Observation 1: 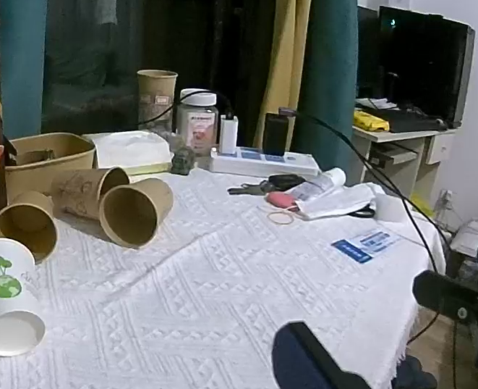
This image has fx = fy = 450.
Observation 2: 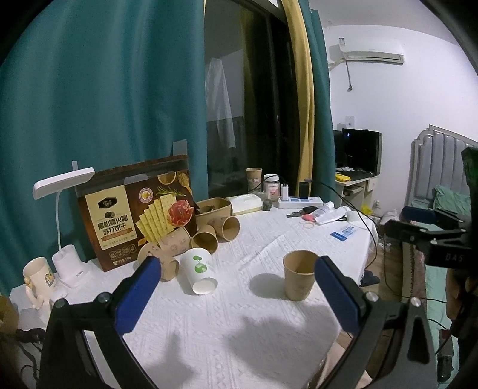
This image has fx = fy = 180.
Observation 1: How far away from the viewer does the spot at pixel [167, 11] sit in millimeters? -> 1313 millimeters
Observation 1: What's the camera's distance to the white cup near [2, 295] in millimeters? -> 299 millimeters
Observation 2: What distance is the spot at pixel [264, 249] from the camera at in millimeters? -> 491 millimeters
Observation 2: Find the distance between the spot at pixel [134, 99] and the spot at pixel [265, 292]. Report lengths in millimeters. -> 654 millimeters
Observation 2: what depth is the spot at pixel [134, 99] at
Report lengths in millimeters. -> 452 millimeters
